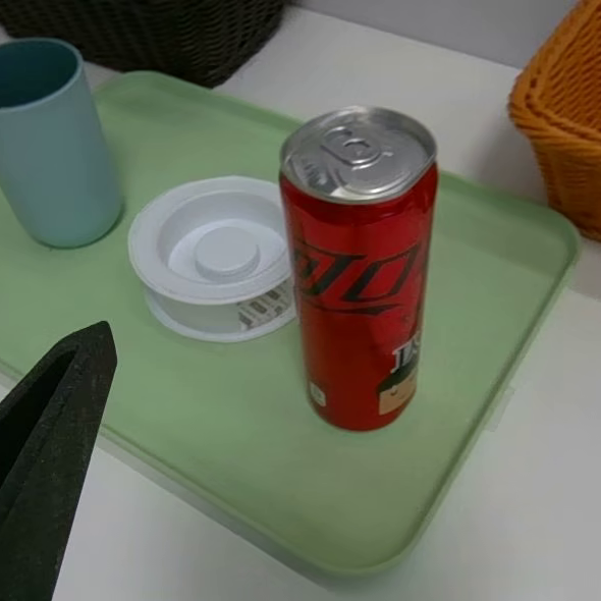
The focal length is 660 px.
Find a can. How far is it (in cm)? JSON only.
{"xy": [359, 169], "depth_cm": 22.9}
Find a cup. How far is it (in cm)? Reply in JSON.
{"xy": [73, 202], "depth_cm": 39.5}
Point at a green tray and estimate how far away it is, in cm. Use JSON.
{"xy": [331, 490], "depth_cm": 31.9}
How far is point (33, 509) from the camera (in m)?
0.084
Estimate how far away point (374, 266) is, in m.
0.239
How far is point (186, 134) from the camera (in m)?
0.490
